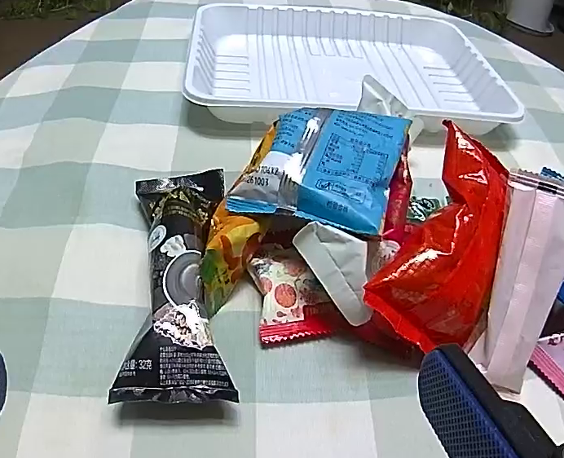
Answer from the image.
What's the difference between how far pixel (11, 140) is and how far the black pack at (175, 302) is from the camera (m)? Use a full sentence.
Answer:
In this image, pixel (11, 140) is behind the black pack at (175, 302) by roughly 0.109 metres.
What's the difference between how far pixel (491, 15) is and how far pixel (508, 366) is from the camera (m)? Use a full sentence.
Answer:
In this image, pixel (491, 15) is behind pixel (508, 366) by roughly 1.650 metres.
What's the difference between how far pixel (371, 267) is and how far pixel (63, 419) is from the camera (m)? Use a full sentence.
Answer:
In this image, pixel (371, 267) is behind pixel (63, 419) by roughly 0.039 metres.
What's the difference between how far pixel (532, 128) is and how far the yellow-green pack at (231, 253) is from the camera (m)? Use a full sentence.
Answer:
In this image, pixel (532, 128) is behind the yellow-green pack at (231, 253) by roughly 0.179 metres.
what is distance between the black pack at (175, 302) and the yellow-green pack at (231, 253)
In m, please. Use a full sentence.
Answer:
The distance separating the black pack at (175, 302) and the yellow-green pack at (231, 253) is roughly 0.040 metres.
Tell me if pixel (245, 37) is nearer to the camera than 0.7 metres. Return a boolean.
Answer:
True
